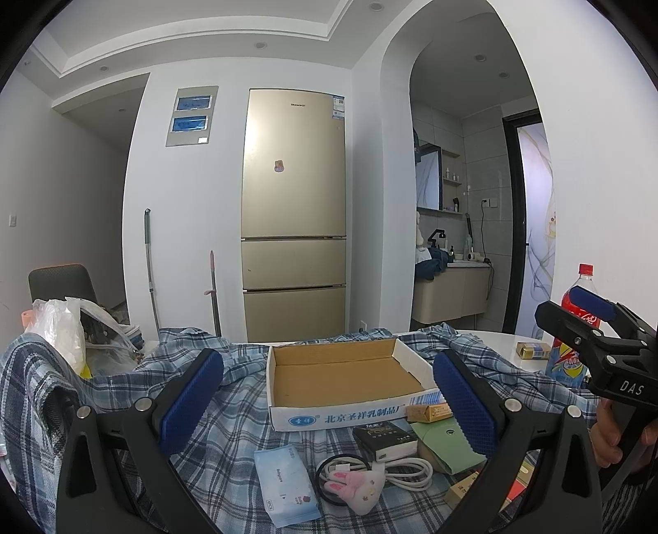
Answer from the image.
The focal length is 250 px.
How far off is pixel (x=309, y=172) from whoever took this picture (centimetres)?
117.3 cm
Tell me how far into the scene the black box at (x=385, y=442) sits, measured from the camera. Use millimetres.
206 mm
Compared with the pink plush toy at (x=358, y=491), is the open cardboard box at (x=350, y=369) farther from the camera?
Yes
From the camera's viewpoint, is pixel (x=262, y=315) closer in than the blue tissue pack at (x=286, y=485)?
No
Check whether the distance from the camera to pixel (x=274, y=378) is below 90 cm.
Yes
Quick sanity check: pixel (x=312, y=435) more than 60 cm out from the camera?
No
